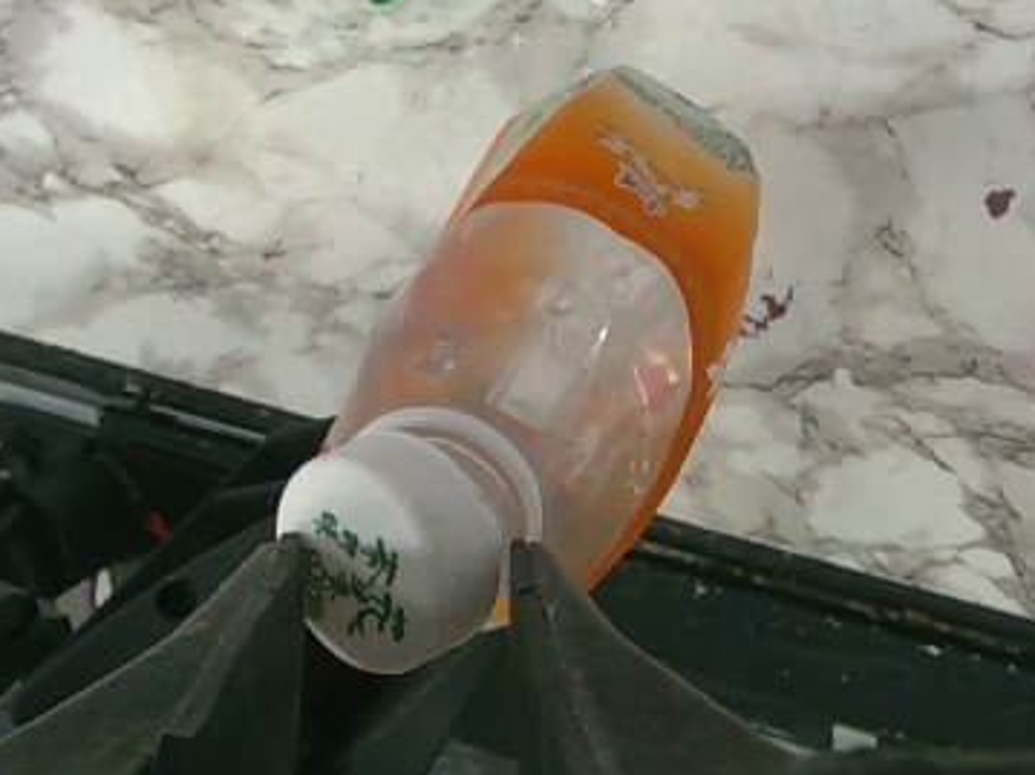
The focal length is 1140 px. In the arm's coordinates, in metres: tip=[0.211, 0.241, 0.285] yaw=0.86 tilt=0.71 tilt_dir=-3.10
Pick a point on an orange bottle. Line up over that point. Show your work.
Orange bottle: at (529, 399)
Spot straight below the gripper: (414, 571)
Gap right in the picture ≈ -0.003 m
Gap up in the picture ≈ 0.010 m
Picture right, in the arm's axes = (cos(yaw), sin(yaw)) = (cos(0.86), sin(0.86)) = (0.652, 0.758)
Picture up, in the arm's axes = (-sin(yaw), cos(yaw)) = (-0.758, 0.652)
Move = gap right * picture right + gap up * picture up = -0.003 * (0.652, 0.758) + 0.010 * (-0.758, 0.652) = (-0.010, 0.004) m
Goal = tip + move = (0.211, 0.241) + (-0.010, 0.004) = (0.201, 0.245) m
Distance to move = sqrt((-0.010)^2 + 0.004^2) = 0.011 m
Lined up before the move (within 0.02 m)? 0.011 < 0.02, so yes
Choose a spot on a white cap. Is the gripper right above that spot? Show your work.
White cap: at (402, 531)
Spot straight below the gripper: (414, 571)
Gap right in the picture ≈ -0.001 m
Gap up in the picture ≈ 0.006 m
Picture right, in the arm's axes = (cos(yaw), sin(yaw)) = (cos(0.86), sin(0.86)) = (0.652, 0.758)
Picture up, in the arm's axes = (-sin(yaw), cos(yaw)) = (-0.758, 0.652)
Move = gap right * picture right + gap up * picture up = -0.001 * (0.652, 0.758) + 0.006 * (-0.758, 0.652) = (-0.005, 0.003) m
Goal = tip + move = (0.211, 0.241) + (-0.005, 0.003) = (0.206, 0.244) m
Distance to move = sqrt((-0.005)^2 + 0.003^2) = 0.006 m
Lined up (within 0.02 m)? 0.006 < 0.02, so yes
